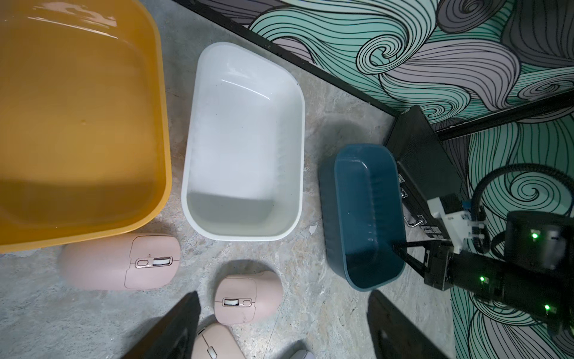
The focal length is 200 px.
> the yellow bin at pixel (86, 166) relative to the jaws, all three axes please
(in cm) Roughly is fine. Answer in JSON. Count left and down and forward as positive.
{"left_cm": 22, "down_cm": 0, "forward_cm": 15}
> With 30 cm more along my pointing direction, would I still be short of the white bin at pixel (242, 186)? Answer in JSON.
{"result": false}
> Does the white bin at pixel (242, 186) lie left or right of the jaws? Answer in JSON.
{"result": "left"}
